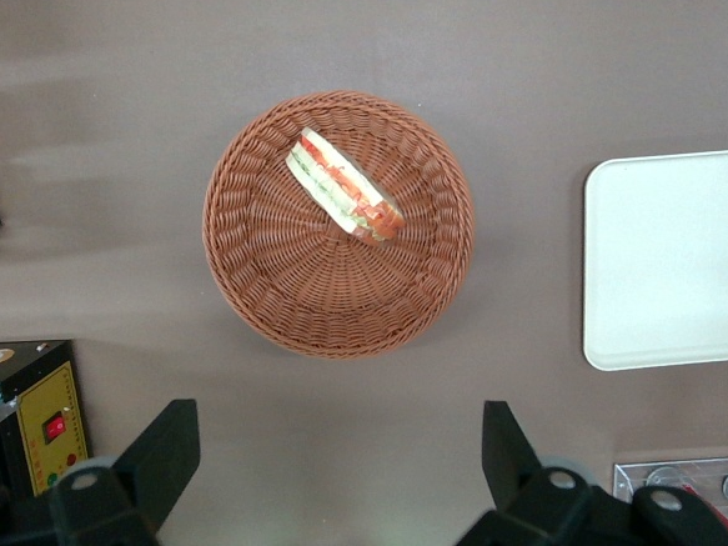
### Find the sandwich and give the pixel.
[344, 185]

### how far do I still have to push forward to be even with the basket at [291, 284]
Something like 41.2 cm.

